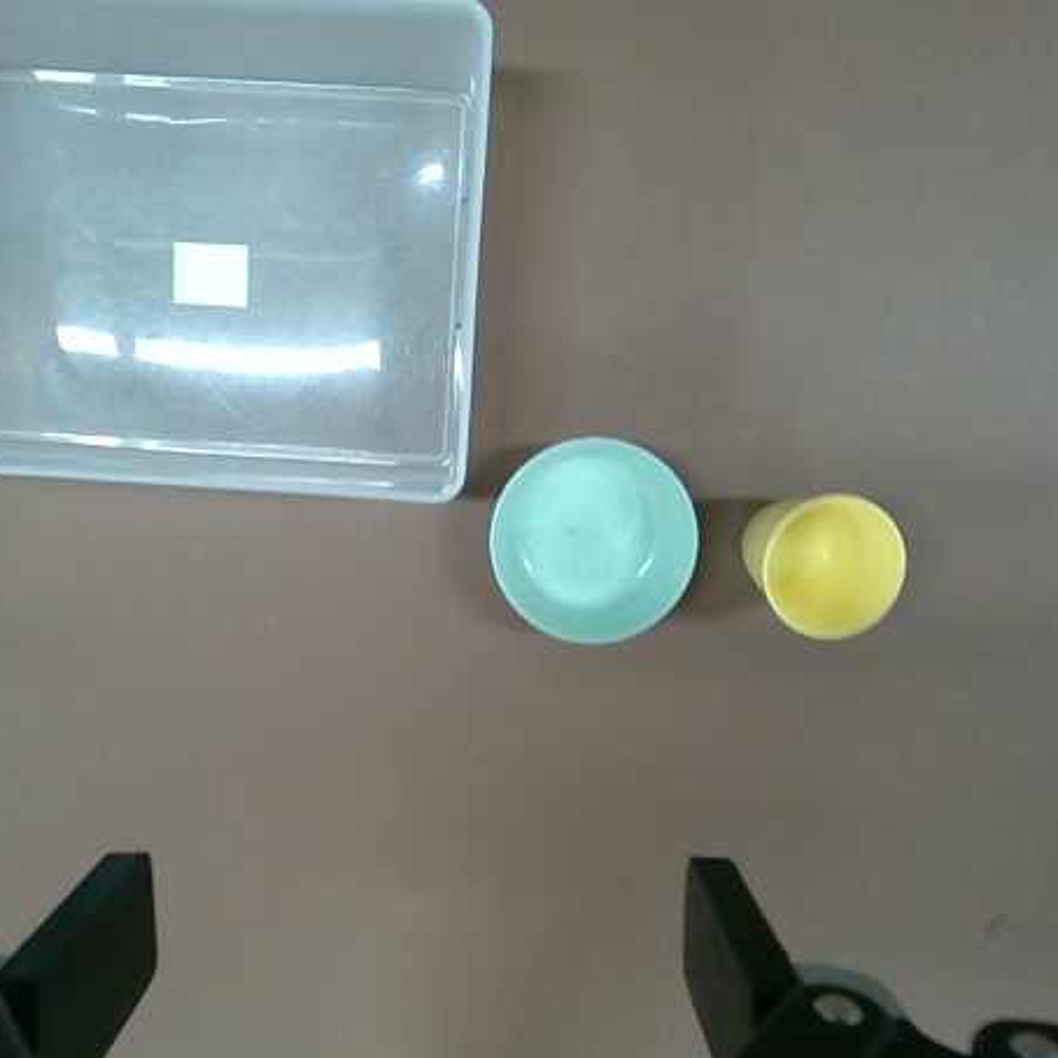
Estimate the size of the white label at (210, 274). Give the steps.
True size ~ 4.5 cm
Edge pixels: (173, 274), (248, 274)
Apparent size = 248 - 173 = 75 px
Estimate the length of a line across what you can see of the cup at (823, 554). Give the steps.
True size ~ 8.7 cm
Edge pixels: (816, 496), (835, 639)
Apparent size = sqrt((835 - 816)**2 + (639 - 496)**2) = 144 px
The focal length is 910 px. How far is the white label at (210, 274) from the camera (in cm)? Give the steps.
Distance = focal length * true size / apparent size = 910 * 4.5 / 75 = 54.6 cm
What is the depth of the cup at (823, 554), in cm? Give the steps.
Distance = focal length * true size / apparent size = 910 * 8.7 / 144 = 55.0 cm
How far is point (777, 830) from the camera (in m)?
0.601
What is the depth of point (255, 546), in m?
0.573
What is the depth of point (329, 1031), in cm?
63.5
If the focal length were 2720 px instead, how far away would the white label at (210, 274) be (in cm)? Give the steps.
Distance = focal length * true size / apparent size = 2720 * 4.5 / 75 = 163.2 cm
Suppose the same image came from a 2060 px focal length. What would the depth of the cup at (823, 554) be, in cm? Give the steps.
Distance = focal length * true size / apparent size = 2060 * 8.7 / 144 = 124.5 cm
